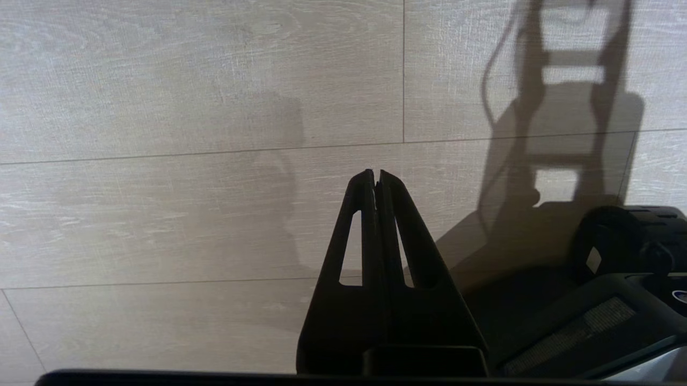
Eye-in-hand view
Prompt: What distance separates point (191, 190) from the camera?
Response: Approximately 46.5 cm

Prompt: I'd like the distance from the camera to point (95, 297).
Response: Approximately 54.0 cm

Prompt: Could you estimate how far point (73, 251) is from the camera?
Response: Approximately 50.8 cm

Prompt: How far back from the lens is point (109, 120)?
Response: Approximately 43.0 cm

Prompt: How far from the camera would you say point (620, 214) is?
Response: Approximately 40.6 cm

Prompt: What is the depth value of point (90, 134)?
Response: Approximately 43.8 cm

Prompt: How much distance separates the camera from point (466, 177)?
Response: Approximately 45.0 cm

